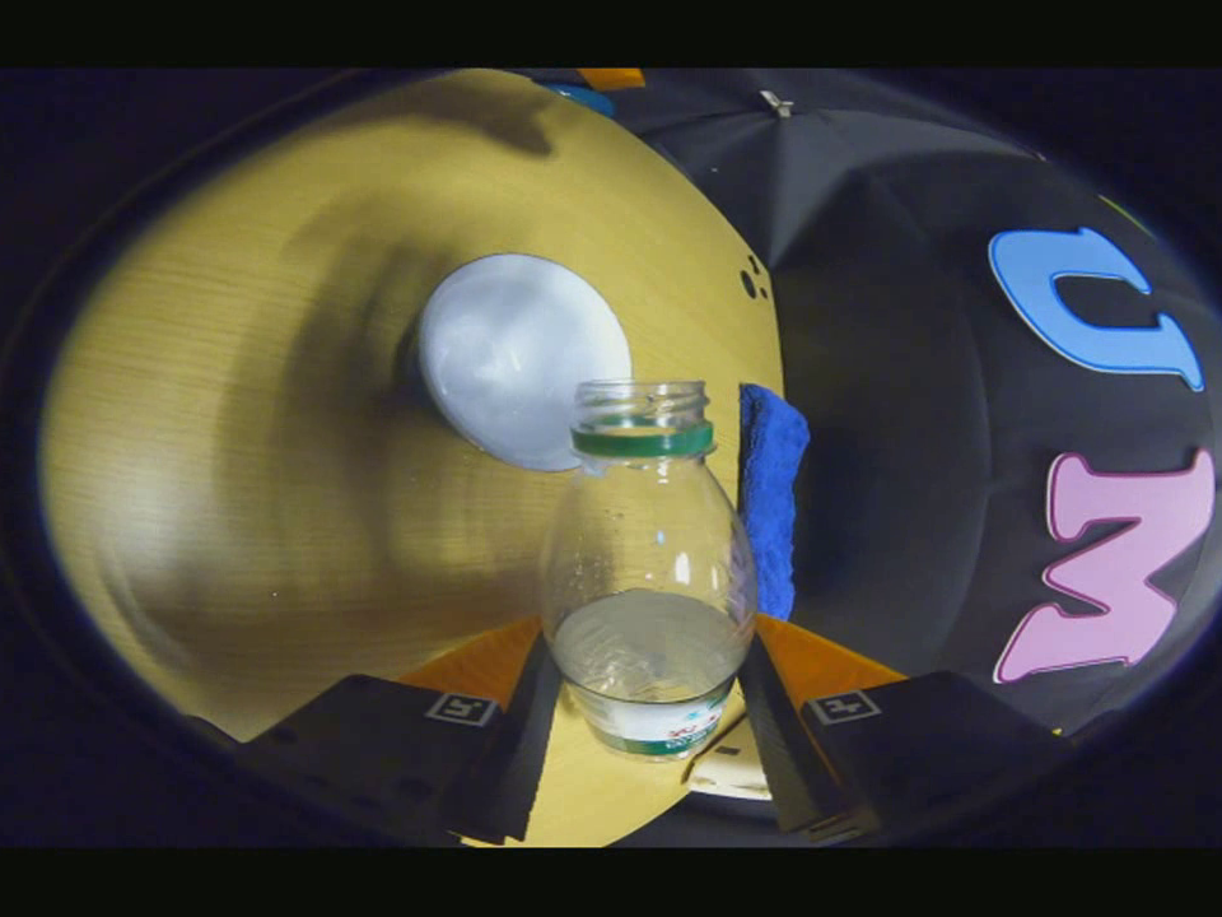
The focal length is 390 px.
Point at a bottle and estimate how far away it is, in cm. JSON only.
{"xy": [648, 555], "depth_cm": 9.6}
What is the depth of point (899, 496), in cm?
38.1
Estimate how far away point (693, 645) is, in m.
0.10
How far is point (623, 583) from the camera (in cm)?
9.7
